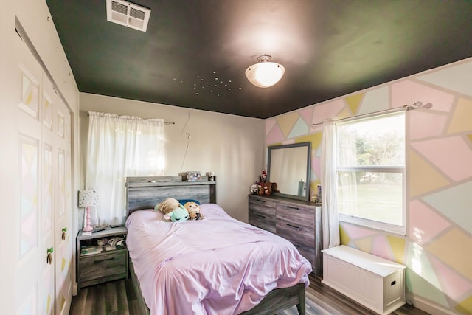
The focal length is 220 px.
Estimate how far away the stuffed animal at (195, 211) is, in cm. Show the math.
Edges: (190, 201), (198, 219)
Real span ≈ 27.9 cm
Span in the image = sqrt((198 - 190)^2 + (219 - 201)^2) = 20 px
Depth = focal length * real span / span in the image = 220 * 27.9 / 20 = 306.9 cm
